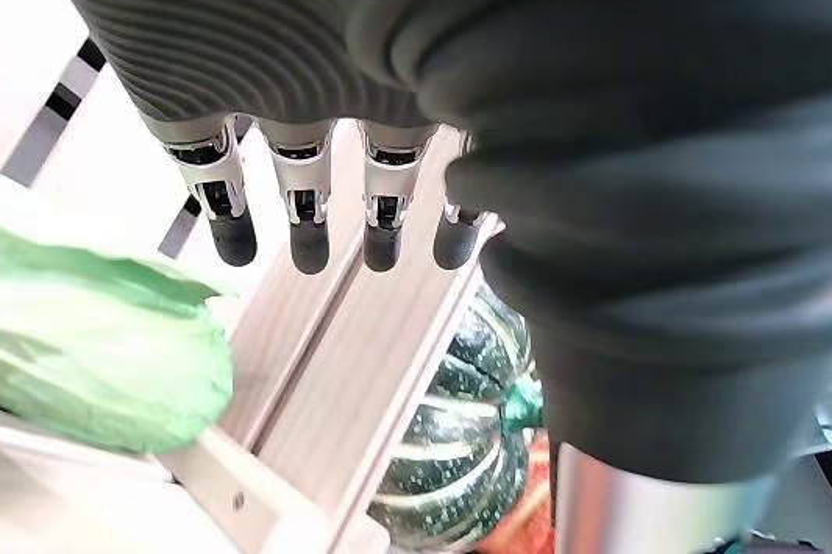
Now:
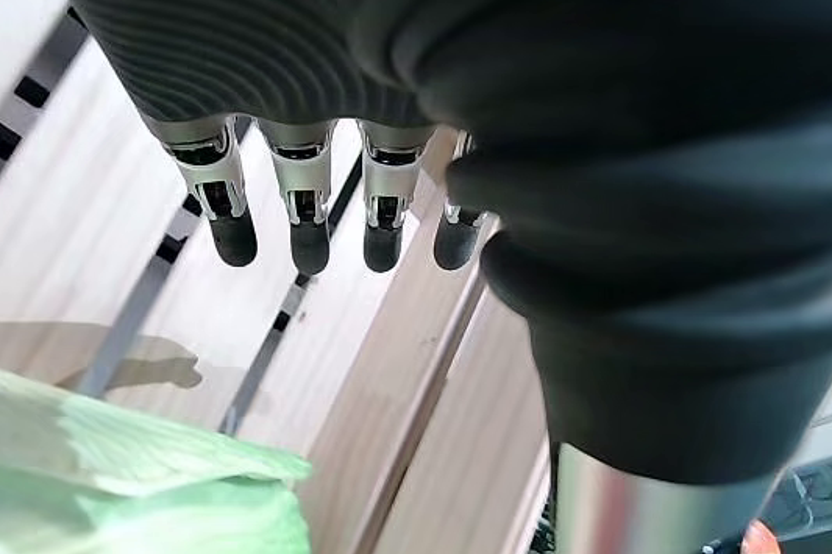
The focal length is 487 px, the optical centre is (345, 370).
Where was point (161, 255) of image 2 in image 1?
[81, 55]
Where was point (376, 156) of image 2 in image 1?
on the gripper
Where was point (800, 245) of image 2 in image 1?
on the gripper
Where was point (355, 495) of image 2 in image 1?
[283, 341]
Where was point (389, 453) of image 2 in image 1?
[318, 301]
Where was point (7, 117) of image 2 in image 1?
out of view
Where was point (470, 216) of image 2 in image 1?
on the gripper
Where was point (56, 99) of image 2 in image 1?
out of view
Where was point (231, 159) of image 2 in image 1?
on the gripper
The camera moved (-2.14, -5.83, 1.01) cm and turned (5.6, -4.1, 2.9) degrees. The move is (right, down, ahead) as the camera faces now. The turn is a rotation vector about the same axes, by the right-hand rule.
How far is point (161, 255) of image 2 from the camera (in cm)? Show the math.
Same point in image 1: (81, 55)
Lens distortion: small
Without the rotation = (81, 55) rotated by (-5.6, 4.1, -2.9) degrees = (124, 139)
Parallax in y = 139 - 255 = -116 px
Pixels from centre = 139 - 370 = -231 px
Depth = (focal length * move down - pixels from centre * move ahead) / parallax = (487 * (-5.83) - (-231) * 1.01) / (-116) = (-2839.21 - (-233.31)) / (-116) = -2605.9 / (-116) = 22.5 cm
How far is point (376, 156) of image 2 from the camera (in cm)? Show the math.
Same point in image 1: it moves with the camera, so can't triangulate
Depth ~ 13.3 cm
